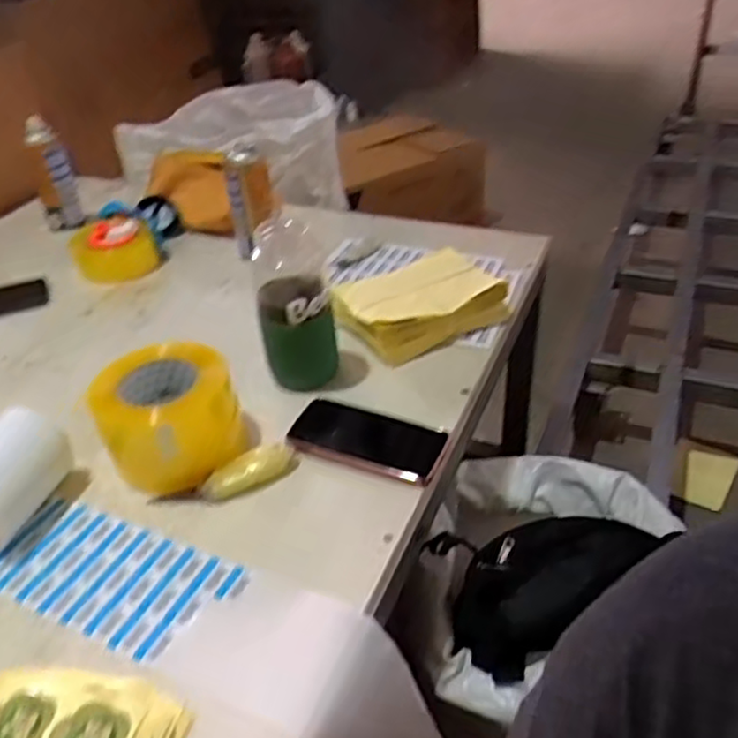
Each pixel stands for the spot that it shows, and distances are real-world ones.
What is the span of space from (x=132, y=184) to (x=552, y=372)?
1.076 meters

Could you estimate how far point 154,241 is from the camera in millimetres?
1071

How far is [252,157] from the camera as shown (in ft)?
3.268

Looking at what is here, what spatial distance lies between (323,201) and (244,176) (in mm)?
289

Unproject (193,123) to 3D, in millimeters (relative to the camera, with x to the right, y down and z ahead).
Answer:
(-355, -498, 1397)

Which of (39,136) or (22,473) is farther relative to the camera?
(39,136)

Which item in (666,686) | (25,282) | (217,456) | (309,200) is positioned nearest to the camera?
(666,686)

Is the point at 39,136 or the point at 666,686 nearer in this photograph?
the point at 666,686

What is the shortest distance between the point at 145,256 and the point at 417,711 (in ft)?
2.499

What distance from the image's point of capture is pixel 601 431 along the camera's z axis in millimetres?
1516

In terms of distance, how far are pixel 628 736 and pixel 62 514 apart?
591 millimetres

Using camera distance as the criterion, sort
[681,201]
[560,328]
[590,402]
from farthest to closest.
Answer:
[681,201], [560,328], [590,402]

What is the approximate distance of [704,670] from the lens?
207 mm

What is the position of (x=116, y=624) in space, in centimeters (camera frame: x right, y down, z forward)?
(-20.8, 21.1, 57.0)

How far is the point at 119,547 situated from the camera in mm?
632

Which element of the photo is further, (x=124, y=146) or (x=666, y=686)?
(x=124, y=146)

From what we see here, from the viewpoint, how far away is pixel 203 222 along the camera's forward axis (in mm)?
1150

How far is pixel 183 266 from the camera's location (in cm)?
109.1

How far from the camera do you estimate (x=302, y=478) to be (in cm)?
70.2

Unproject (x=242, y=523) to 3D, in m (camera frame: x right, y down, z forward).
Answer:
(-0.122, 0.149, 0.663)

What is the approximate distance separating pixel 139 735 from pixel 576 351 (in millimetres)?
1494

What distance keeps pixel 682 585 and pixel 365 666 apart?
379 mm

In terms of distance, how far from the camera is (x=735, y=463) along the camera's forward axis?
1423 millimetres
